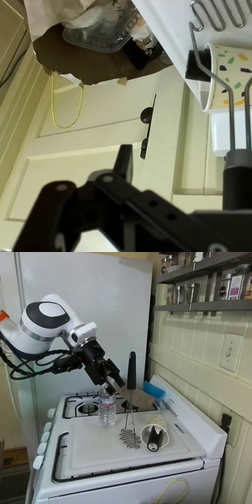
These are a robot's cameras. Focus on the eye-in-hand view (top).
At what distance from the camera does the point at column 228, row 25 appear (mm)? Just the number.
291
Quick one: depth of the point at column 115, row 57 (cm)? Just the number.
68
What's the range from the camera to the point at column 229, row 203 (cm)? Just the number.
16
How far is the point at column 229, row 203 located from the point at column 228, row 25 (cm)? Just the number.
22
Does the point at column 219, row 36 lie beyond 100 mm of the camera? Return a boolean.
true
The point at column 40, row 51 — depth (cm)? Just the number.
53
